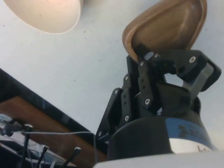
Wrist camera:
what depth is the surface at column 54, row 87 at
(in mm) Approximately 562 mm.
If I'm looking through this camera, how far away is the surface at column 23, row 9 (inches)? Its depth is about 12.3 in.
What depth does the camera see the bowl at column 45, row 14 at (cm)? Depth: 32.7 cm.
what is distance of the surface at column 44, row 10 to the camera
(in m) I'd say 0.328 m.
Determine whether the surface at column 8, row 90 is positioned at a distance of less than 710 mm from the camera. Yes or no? No
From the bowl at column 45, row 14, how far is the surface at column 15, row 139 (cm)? Around 114.9 cm, point to point.
